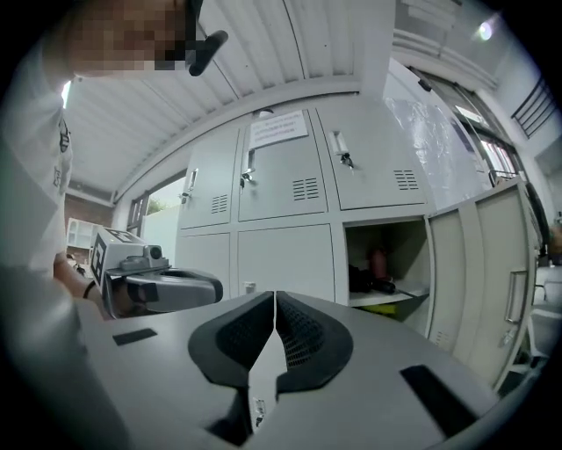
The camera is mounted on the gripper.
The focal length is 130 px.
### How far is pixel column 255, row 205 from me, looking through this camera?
39.2 cm

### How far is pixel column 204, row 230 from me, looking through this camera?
43.1 cm

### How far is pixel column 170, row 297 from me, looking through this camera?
8.9 cm

